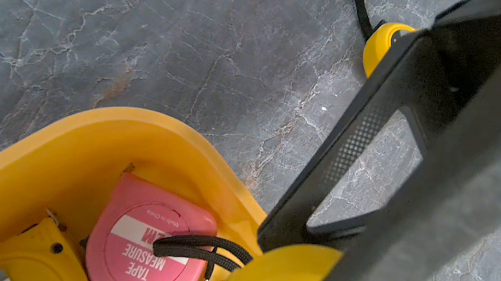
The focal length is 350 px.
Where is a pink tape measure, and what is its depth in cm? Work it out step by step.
Position in the image: (138, 280)
Edge pixels: (96, 224), (201, 277)
Apparent size = √((201 − 96)² + (277 − 224)²) = 118 px
Real size ≈ 5.8 cm
Distance = focal length × real size / apparent size = 350 × 5.8 / 118 = 17.2 cm
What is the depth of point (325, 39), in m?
0.273
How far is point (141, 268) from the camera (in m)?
0.177
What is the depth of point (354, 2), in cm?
29.2
